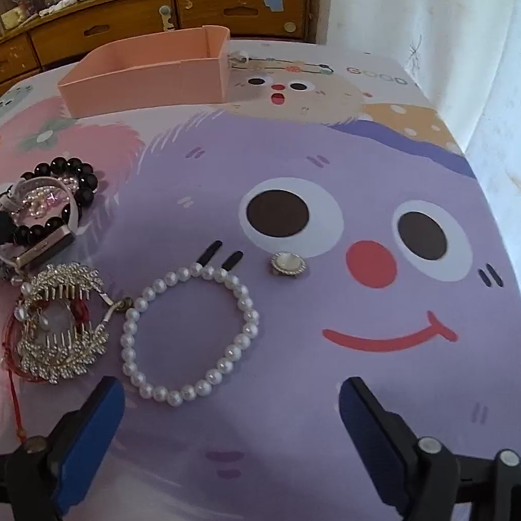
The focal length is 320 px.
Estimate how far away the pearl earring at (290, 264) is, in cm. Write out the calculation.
True size ≈ 2.0 cm
Opposite edges: (270, 262), (306, 266)
Size in the image = √((306 - 270)² + (266 - 262)²) = 36 px
Depth = focal length · true size / size in the image = 320 · 2.0 / 36 = 17.8 cm
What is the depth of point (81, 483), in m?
0.072
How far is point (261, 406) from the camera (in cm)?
14.4
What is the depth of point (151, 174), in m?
0.218
